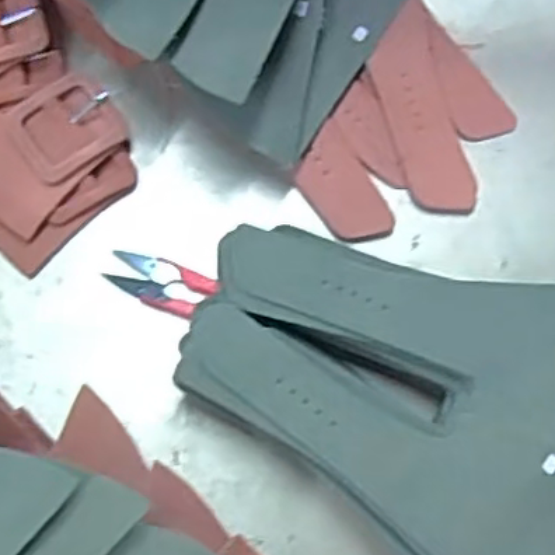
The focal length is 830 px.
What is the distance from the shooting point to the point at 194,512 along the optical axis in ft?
1.072

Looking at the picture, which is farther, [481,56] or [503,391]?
[481,56]

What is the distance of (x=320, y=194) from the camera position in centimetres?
41.7

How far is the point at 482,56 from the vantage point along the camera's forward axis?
44.9 cm

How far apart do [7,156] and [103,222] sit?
0.058 m

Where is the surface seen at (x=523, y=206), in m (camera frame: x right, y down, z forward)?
(0.121, -0.035, 0.427)

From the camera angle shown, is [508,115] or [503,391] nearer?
[503,391]

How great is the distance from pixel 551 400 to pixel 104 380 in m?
0.198

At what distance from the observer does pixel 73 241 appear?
39.8cm

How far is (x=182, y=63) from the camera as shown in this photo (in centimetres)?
37.4

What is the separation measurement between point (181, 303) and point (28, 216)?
0.086 metres

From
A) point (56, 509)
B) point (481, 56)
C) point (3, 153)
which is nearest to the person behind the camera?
point (56, 509)

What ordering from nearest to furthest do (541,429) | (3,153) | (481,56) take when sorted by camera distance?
(541,429) → (3,153) → (481,56)

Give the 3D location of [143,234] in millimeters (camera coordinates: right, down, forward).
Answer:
(-67, -21, 407)

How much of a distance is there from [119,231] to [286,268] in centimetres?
9.4

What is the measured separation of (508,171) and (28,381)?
260mm

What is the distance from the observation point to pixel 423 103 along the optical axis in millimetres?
429

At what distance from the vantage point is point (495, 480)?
0.350 m

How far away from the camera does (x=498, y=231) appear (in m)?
0.423

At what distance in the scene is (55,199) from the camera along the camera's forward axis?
0.397m

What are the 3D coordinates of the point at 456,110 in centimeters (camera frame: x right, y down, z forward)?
(9.0, -8.5, 43.4)

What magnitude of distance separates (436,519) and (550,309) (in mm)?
102

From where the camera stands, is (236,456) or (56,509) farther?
(236,456)
